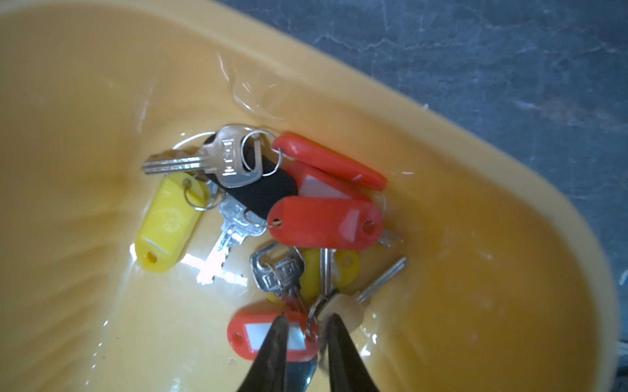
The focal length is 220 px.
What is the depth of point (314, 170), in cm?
9.6
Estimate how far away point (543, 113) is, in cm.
10.7
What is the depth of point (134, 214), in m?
0.103
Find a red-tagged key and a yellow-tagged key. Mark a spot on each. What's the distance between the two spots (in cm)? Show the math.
Red-tagged key: at (297, 147), depth ≈ 9.1 cm
Yellow-tagged key: at (171, 218), depth ≈ 9.9 cm
Offset across the image ≈ 6.4 cm
Depth offset = 9.9 - 9.1 = 0.8 cm
Total distance = √(offset across the image² + depth offset²) = √(6.4² + 0.8²) = 6.4 cm
